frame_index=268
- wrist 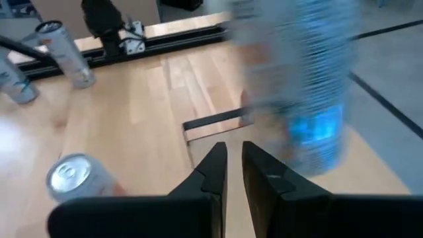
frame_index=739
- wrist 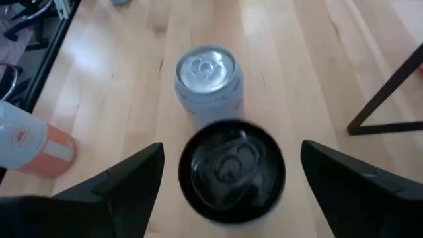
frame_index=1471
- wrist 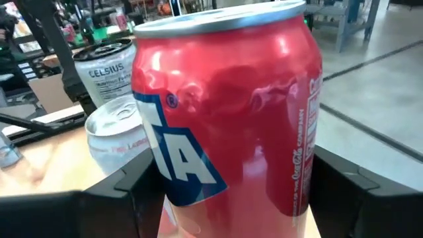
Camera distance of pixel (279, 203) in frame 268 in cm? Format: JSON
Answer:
{"value_cm": 6.1}
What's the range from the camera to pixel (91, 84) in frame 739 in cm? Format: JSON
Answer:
{"value_cm": 37.2}
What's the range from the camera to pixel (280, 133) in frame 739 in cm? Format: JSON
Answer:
{"value_cm": 27.2}
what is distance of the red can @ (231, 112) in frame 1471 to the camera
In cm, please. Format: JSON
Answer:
{"value_cm": 6.0}
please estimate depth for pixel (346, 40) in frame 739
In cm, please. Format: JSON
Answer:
{"value_cm": 32.4}
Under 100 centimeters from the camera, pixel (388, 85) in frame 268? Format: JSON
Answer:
{"value": false}
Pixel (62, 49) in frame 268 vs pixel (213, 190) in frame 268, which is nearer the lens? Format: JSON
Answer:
{"value": "pixel (213, 190) in frame 268"}
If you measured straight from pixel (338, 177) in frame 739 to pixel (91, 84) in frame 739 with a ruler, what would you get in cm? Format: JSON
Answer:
{"value_cm": 39.9}
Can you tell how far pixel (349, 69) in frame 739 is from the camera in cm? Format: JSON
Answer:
{"value_cm": 29.9}
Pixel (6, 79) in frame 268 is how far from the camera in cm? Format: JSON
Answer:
{"value_cm": 48.0}
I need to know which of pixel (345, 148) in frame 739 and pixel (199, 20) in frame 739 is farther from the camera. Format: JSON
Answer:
{"value": "pixel (199, 20) in frame 739"}
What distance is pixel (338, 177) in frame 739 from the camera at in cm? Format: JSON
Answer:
{"value_cm": 8.0}
